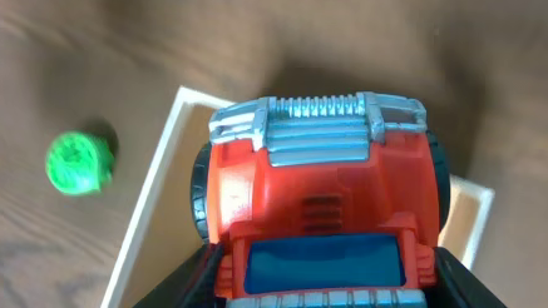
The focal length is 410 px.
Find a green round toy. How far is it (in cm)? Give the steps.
Position in the image: (80, 157)
Edges: (46, 159), (111, 169)
Span in the image = √((111 − 46)² + (169 − 159)²) = 66 px
True span ≈ 5.5 cm
Depth = focal length × true span / span in the image = 410 × 5.5 / 66 = 34.2 cm
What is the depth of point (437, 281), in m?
0.079
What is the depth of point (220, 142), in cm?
9.3
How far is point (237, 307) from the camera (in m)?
0.073
